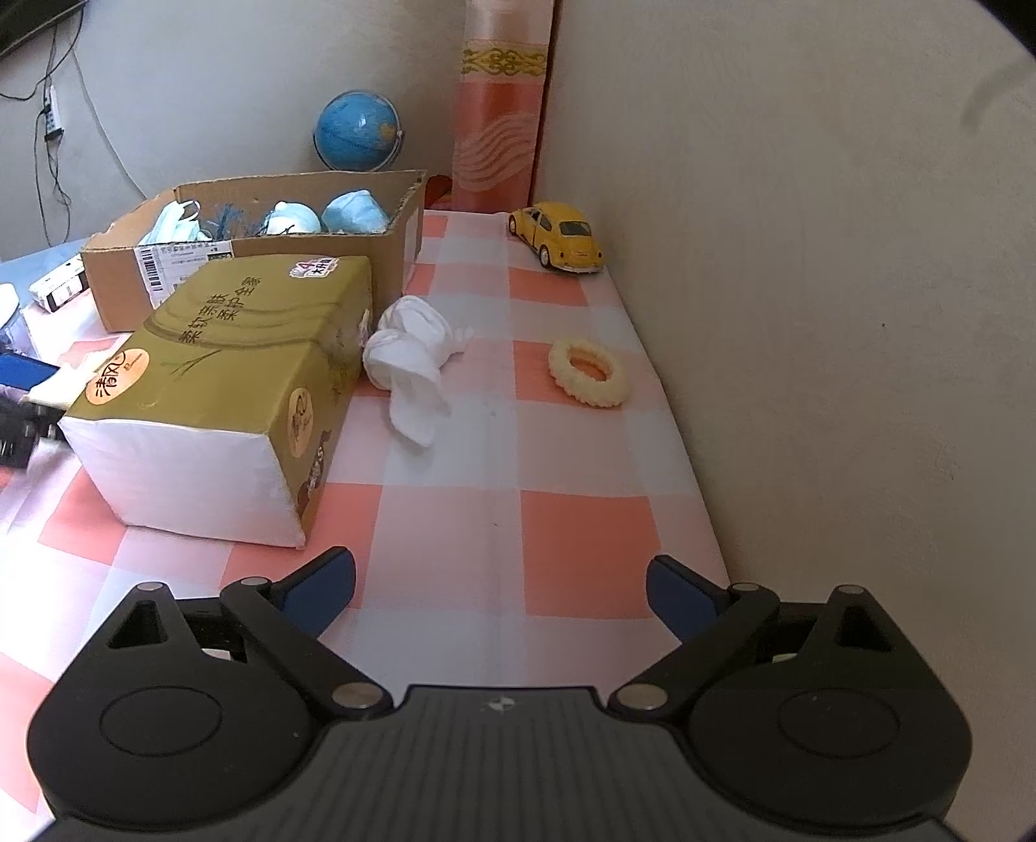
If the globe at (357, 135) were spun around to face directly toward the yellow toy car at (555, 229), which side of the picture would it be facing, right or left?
Right

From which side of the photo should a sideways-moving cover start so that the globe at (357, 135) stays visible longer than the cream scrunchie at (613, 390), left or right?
Right

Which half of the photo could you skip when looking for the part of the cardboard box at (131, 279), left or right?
Right

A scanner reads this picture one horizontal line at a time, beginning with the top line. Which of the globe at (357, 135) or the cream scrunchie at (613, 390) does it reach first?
The globe

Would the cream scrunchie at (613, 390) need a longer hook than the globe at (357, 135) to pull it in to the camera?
No

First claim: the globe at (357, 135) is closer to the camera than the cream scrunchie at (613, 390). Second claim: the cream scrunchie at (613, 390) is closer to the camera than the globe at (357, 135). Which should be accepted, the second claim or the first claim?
The second claim

